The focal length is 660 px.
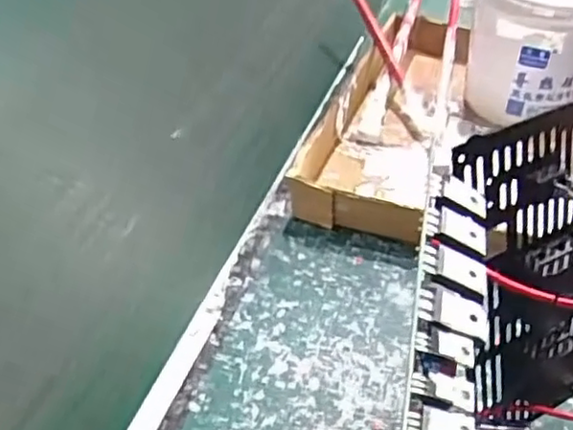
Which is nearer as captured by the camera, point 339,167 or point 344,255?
point 344,255

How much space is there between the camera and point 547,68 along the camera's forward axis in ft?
1.850

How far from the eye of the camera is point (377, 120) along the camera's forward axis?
0.609 m

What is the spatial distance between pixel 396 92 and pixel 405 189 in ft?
0.439

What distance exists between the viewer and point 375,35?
25.35 inches

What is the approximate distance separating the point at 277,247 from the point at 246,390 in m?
0.129

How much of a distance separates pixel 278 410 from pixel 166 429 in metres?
0.064

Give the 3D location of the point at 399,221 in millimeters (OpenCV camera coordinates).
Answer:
(84, 5, 479)

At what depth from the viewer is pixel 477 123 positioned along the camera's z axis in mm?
624

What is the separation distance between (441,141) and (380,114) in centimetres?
6.2

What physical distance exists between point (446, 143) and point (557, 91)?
113 mm

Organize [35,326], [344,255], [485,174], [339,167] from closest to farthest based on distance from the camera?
[485,174], [344,255], [339,167], [35,326]

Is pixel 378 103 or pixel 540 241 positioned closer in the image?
pixel 540 241

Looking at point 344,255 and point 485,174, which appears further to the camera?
point 344,255

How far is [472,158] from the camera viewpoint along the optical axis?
0.267 meters

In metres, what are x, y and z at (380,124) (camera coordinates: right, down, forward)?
(0.089, -0.082, 0.609)

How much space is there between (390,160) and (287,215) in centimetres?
11.0

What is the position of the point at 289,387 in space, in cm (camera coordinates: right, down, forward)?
(0.3, 10.6, 39.8)

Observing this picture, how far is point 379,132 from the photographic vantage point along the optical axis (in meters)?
0.596

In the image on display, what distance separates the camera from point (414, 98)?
638mm

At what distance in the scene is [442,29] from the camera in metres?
0.724

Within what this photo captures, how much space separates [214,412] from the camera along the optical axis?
38.7cm

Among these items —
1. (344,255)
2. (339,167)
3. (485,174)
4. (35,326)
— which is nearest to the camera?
(485,174)
